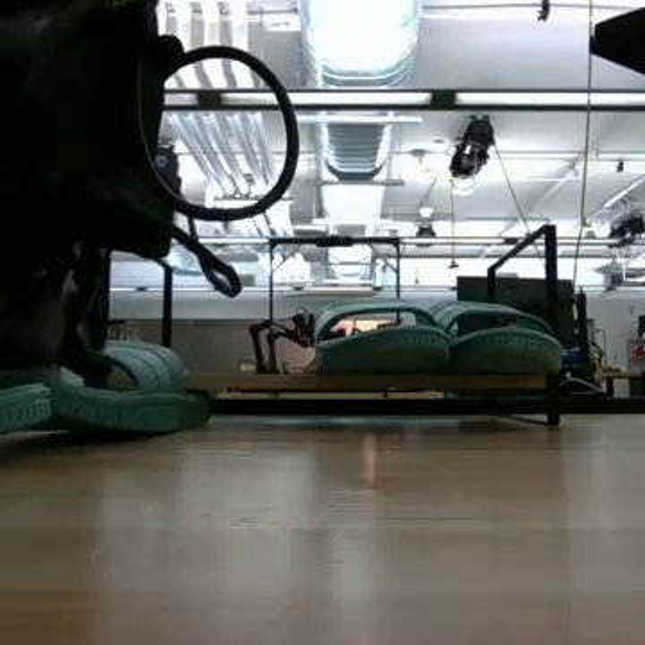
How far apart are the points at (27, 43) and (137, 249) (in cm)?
11.8
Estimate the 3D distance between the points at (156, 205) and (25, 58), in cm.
10.0
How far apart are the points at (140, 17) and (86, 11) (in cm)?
2.7
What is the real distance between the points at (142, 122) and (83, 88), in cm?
3.2
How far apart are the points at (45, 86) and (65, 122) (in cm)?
1.3
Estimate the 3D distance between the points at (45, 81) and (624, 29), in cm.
34.2
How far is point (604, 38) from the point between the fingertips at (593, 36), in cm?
1.6
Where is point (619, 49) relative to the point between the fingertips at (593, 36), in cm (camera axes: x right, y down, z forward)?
1.2, 1.4, -1.1
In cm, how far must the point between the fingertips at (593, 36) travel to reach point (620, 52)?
2.3
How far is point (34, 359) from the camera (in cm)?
26.3
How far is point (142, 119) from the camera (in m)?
0.245
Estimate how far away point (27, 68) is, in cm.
21.2
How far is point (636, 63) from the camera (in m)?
0.396
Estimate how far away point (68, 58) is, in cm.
20.8
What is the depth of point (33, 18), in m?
0.216
